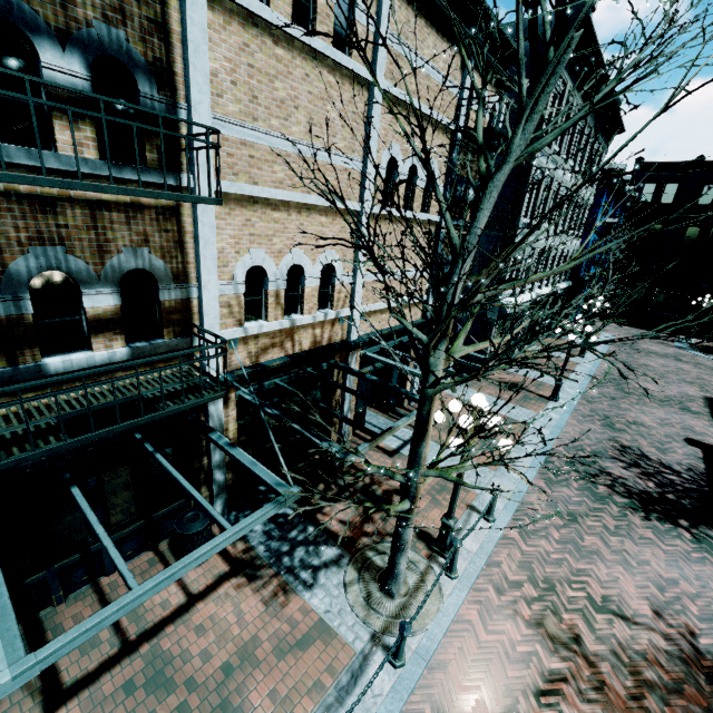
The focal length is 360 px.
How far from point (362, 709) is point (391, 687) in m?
0.50

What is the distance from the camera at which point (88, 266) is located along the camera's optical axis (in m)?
4.71

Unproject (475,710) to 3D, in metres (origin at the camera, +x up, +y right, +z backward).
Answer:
(-5.17, 1.73, -5.21)

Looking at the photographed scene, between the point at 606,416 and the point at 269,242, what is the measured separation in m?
15.1

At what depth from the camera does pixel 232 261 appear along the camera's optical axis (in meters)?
6.30

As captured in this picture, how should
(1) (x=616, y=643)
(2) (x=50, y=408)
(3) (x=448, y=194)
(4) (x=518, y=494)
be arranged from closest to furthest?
(2) (x=50, y=408) < (1) (x=616, y=643) < (4) (x=518, y=494) < (3) (x=448, y=194)

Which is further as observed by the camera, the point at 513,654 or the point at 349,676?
the point at 513,654

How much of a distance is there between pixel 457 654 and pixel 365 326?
722 cm

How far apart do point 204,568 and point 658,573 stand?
31.2ft

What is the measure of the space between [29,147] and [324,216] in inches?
186

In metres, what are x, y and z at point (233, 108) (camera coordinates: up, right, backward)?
(3.86, -1.92, -5.55)

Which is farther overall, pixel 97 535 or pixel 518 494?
pixel 518 494

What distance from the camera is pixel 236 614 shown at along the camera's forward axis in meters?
6.02

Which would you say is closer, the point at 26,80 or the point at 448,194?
the point at 26,80

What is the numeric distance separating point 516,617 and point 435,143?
445 inches

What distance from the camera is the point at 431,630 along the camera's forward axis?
6043 mm

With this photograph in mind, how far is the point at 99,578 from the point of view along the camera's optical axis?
6336mm

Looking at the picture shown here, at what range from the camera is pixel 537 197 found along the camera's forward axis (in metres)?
15.0

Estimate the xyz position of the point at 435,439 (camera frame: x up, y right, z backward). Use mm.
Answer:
(-2699, 2554, -11594)

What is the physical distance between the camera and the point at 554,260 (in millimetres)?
20859

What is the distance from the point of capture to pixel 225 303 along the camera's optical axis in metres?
6.44

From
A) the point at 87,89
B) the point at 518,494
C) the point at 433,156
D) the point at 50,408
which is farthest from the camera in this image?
the point at 433,156

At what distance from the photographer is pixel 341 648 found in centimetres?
568
